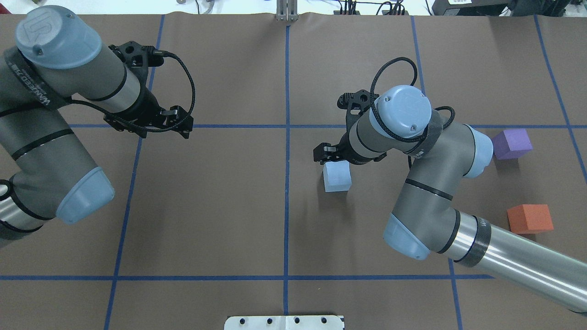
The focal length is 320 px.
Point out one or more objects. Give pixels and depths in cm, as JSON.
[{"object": "grey aluminium post", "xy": [286, 10], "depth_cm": 99.1}]
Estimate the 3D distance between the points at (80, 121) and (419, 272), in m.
0.98
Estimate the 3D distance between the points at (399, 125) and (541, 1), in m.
1.15
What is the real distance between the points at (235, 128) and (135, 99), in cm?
40.5
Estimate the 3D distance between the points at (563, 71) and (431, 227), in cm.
87.7
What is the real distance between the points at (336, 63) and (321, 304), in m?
0.68
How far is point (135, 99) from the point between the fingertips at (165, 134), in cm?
18.3
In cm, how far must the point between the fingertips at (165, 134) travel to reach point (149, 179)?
21.9
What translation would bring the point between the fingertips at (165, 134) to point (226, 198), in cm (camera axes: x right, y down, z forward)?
9.5, 15.0, 14.9
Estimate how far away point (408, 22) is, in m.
1.03
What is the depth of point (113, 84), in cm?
44.6
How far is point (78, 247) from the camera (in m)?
0.77
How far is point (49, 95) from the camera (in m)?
0.40
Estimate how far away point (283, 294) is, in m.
0.74
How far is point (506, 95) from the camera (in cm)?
94.0
